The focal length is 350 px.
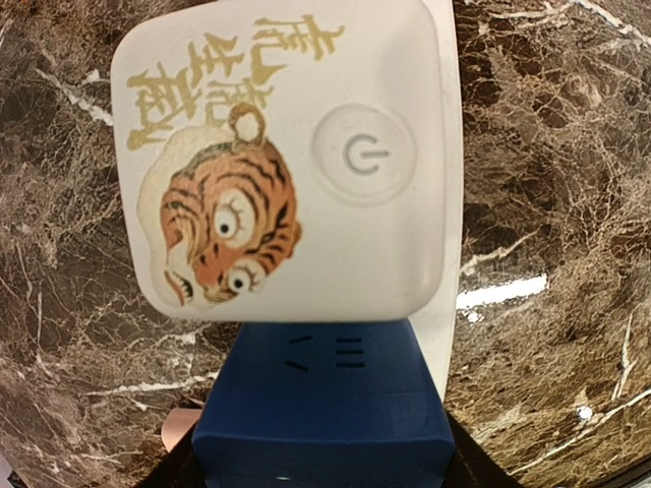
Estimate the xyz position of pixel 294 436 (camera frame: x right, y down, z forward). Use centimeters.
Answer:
(-0.5, 4.0, 6.6)

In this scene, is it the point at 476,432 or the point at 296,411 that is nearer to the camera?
the point at 296,411

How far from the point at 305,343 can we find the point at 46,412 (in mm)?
263

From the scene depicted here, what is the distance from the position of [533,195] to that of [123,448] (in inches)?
11.88

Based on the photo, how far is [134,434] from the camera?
0.193 meters

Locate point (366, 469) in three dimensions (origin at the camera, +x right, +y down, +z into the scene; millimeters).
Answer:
(11, 48, 64)

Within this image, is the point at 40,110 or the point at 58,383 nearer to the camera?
the point at 40,110

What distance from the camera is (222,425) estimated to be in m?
0.069

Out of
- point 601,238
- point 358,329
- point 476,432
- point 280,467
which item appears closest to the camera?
point 280,467

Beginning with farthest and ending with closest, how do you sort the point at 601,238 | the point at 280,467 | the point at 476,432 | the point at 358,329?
the point at 476,432
the point at 601,238
the point at 358,329
the point at 280,467

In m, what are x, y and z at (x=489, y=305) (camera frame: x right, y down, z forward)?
(0.081, 0.028, 0.148)

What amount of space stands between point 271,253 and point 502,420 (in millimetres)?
192

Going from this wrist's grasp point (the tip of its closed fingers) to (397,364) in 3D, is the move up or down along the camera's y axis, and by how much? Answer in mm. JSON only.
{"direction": "up", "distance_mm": 22}

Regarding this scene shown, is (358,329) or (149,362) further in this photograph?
(149,362)

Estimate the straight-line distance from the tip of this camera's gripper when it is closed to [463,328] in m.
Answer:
0.091

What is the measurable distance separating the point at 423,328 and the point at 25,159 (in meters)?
0.228

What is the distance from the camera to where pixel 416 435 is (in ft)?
0.210

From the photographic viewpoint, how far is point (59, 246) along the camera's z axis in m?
0.157

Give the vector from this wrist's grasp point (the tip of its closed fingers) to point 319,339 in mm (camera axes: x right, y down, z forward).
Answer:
(-2, -26, 10)

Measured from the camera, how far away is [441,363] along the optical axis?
156mm

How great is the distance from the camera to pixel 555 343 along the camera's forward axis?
0.497ft

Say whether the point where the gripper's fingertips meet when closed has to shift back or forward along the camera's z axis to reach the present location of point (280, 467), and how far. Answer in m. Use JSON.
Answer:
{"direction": "back", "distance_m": 0.027}

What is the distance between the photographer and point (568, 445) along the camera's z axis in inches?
6.83

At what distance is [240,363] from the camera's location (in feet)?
0.299

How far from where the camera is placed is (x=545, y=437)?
171mm

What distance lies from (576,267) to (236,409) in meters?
0.163

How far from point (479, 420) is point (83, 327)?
23.6 centimetres
